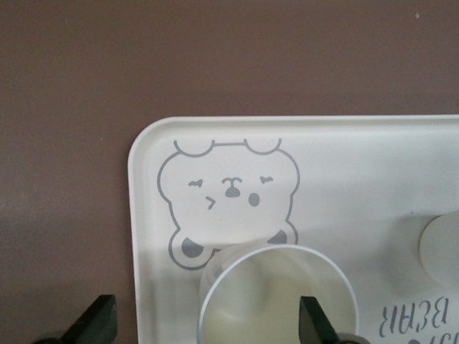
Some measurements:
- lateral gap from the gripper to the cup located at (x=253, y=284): 2.9 cm to the right
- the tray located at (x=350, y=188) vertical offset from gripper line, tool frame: 6.1 cm up
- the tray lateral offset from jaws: 10.5 cm to the right
